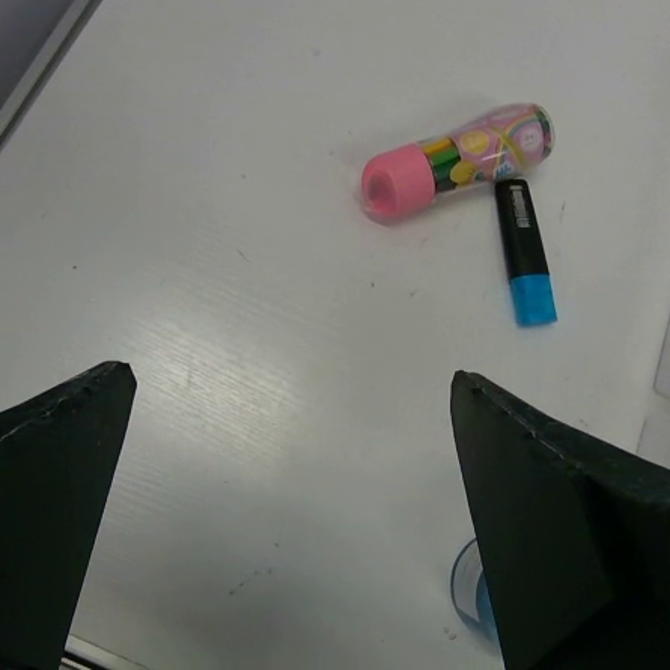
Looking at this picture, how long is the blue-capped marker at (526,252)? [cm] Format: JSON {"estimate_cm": 10.4}
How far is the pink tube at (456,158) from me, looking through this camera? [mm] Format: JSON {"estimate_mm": 381}
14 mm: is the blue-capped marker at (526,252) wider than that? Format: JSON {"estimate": true}
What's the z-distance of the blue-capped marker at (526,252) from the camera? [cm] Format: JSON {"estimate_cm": 40.1}
